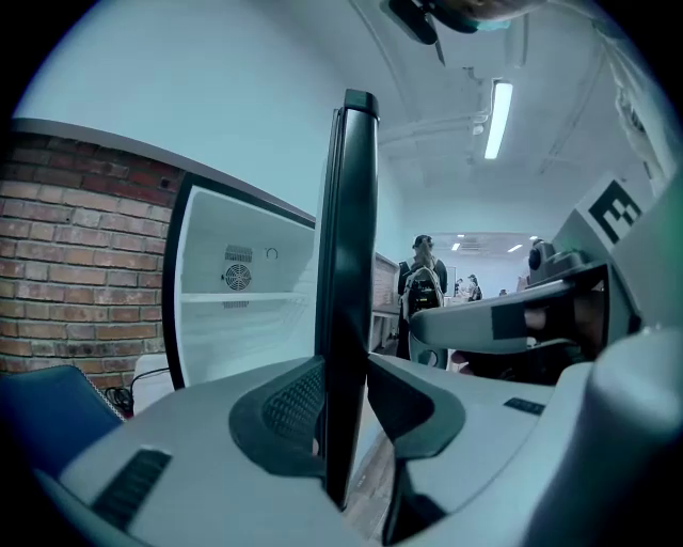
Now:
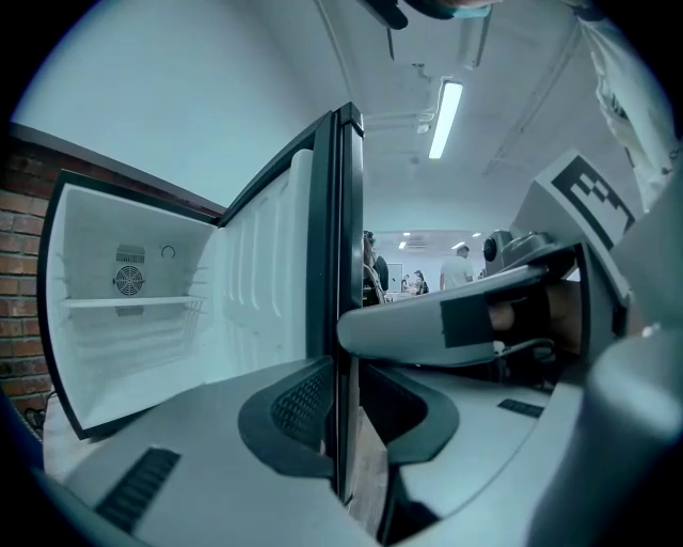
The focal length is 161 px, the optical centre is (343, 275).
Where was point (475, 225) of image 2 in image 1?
[530, 228]
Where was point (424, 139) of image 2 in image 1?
[479, 140]
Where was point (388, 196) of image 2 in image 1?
[443, 197]
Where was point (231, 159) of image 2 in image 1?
[310, 169]
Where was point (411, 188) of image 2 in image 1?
[466, 189]
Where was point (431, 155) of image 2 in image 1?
[487, 155]
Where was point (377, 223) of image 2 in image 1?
[433, 225]
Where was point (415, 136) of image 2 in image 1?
[471, 137]
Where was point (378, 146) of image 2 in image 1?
[432, 148]
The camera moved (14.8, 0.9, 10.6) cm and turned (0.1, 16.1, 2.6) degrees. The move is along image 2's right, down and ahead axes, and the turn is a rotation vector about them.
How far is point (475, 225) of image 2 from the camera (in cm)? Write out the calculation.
Match in image 1: (530, 228)
Lens distortion: too large to triangulate
Depth by eye ~ 254.5 cm
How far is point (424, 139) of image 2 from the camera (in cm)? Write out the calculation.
Match in image 1: (479, 140)
Lens distortion: too large to triangulate
Depth by eye ~ 169.4 cm
